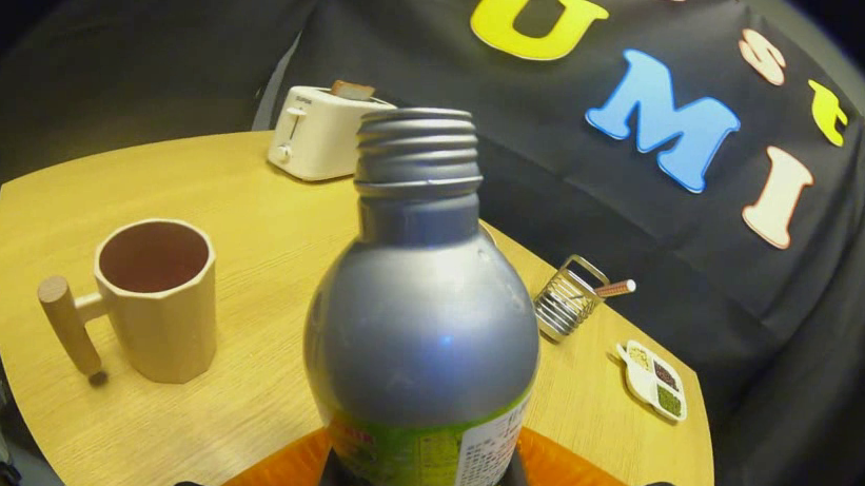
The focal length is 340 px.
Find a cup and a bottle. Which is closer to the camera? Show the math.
Cup: pixel (155, 256), depth ≈ 20.6 cm
Bottle: pixel (423, 319), depth ≈ 6.9 cm
Comparison: 6.9 < 20.6
Answer: bottle
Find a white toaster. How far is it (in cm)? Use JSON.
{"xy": [315, 148], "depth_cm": 49.7}
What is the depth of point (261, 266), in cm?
34.6
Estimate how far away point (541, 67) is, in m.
0.609
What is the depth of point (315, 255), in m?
0.400
